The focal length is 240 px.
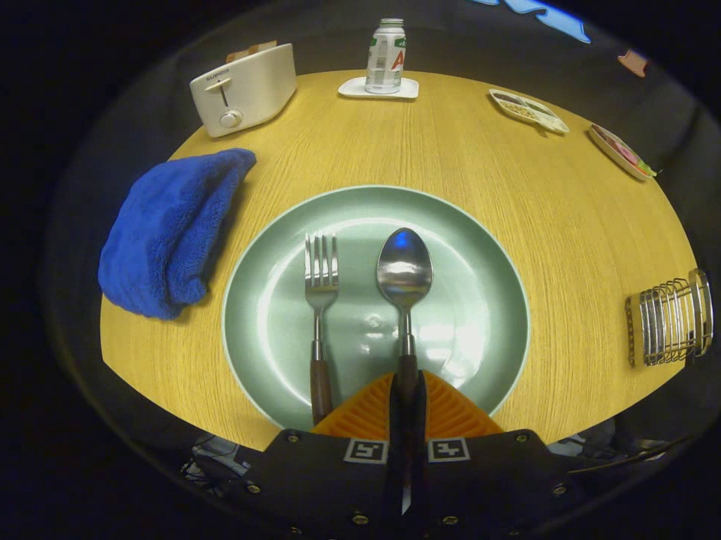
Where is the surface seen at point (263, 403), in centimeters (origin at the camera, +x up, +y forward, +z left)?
(-9.1, 11.8, 6.5)

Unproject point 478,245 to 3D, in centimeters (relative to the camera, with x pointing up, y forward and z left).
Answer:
(2.0, 15.5, -8.2)

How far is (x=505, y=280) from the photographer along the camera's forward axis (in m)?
0.144

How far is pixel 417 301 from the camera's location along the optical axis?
15.3 cm

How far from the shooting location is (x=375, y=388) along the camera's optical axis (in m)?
0.115

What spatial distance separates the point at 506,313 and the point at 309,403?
0.150m

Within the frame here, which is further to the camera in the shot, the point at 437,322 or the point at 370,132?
the point at 370,132

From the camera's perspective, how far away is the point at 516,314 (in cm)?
13.4

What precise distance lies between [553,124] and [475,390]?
1.687 ft

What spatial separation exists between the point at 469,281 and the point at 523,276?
0.058 metres

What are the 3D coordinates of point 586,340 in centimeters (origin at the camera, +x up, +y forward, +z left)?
(-7.5, 13.5, -19.6)

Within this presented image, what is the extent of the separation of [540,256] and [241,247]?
0.263 metres

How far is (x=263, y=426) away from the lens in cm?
13.0

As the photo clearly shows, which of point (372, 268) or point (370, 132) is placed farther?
point (370, 132)

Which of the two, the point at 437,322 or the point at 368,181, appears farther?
the point at 368,181

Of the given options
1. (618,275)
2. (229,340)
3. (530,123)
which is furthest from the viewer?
(530,123)

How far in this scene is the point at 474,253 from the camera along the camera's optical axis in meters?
0.158

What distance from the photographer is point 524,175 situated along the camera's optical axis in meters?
0.213

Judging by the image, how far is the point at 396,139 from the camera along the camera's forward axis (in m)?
0.237

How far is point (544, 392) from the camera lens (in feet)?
0.406

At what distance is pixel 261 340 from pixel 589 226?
35.1 cm

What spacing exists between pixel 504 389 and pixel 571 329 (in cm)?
9.9

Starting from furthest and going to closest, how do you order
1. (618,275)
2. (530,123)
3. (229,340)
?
(530,123) > (618,275) > (229,340)
